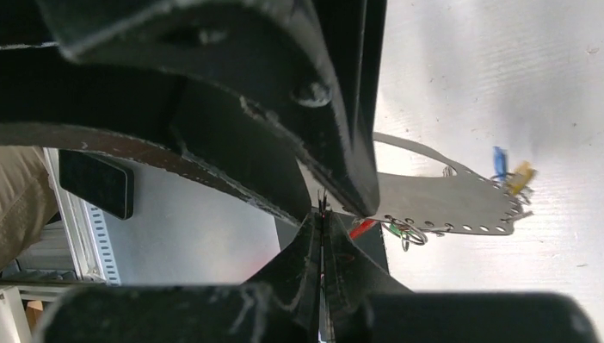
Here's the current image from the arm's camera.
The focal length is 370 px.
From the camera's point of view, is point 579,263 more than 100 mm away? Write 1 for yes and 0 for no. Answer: 1
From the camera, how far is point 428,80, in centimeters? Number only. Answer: 32.6
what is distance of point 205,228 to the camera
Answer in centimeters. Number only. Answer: 50.4
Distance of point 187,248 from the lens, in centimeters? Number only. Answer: 52.8
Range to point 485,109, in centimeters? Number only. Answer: 30.6
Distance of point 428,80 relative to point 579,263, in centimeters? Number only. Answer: 20.0
